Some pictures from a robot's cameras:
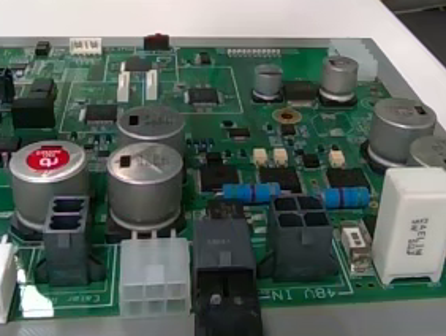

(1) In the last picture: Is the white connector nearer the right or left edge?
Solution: left
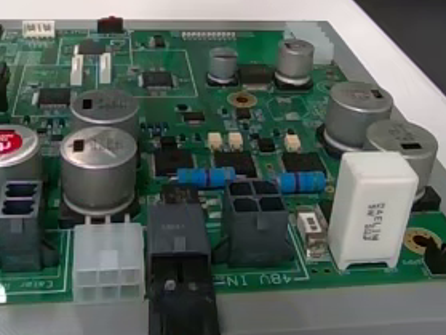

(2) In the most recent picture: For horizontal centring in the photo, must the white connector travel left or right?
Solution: right
